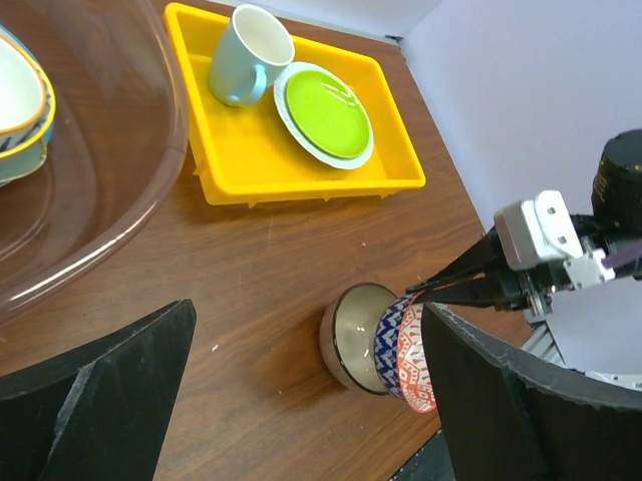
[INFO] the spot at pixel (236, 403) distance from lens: 40 cm
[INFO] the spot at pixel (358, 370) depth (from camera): 43 cm
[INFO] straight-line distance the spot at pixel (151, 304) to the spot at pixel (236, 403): 13 cm
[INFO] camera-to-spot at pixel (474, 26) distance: 82 cm
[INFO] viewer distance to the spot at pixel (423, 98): 87 cm
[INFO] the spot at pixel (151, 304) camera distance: 38 cm
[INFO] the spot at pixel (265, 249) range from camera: 48 cm
